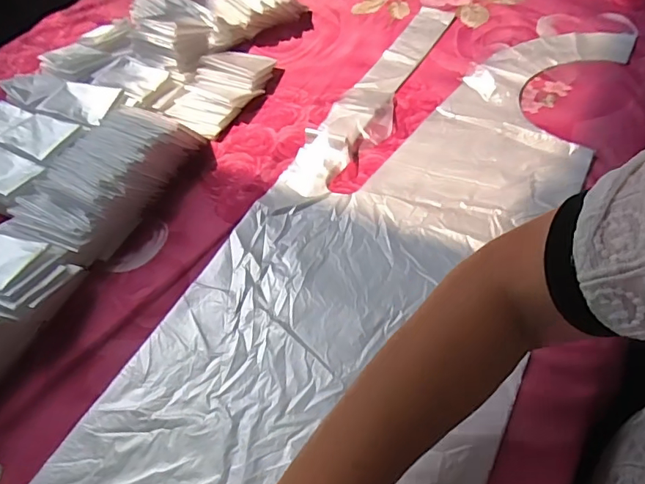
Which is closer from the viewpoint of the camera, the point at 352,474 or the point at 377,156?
the point at 352,474

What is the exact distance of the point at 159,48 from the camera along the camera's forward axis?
2.186ft

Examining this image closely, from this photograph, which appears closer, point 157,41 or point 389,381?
point 389,381

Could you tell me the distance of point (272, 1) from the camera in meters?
0.72

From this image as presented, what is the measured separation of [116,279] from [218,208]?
0.12m

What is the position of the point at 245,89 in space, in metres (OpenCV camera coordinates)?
(-0.097, -0.193, 0.639)

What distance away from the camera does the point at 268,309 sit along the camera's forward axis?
448 mm

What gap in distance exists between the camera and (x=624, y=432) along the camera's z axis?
38.0 centimetres

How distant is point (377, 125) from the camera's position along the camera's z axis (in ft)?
1.95

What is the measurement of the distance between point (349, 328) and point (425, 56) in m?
0.43

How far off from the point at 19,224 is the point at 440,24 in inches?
23.73

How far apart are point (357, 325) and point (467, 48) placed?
456 mm

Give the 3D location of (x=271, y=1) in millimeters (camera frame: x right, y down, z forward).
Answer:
(-72, -344, 725)

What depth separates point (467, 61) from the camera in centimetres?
64.3

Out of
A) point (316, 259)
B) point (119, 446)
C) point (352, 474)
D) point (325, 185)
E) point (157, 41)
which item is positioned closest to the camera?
point (352, 474)

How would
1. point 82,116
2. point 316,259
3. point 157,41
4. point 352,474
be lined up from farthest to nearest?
point 157,41, point 82,116, point 316,259, point 352,474

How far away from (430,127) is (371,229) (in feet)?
0.56

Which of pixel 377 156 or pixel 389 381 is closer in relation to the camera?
pixel 389 381

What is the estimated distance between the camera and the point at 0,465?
15.18 inches

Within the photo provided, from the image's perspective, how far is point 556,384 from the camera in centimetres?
37.7

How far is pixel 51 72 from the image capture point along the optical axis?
67.3 centimetres

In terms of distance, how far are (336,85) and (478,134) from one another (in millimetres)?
204

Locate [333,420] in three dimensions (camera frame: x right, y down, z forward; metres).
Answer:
(0.007, 0.106, 0.287)
